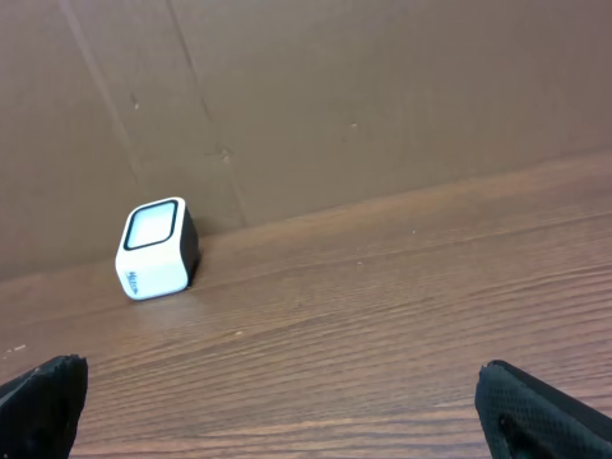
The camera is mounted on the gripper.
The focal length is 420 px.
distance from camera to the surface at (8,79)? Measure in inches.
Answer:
Approx. 22.9 inches.
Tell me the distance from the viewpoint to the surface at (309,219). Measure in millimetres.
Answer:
Approx. 631 millimetres.
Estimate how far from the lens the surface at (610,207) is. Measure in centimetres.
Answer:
Approx. 46.5 centimetres.
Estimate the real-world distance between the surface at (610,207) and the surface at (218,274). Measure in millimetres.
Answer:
Approx. 462 millimetres.
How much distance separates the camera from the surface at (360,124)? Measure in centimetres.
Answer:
Approx. 58.8 centimetres.
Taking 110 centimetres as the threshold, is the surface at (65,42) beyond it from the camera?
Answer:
No.
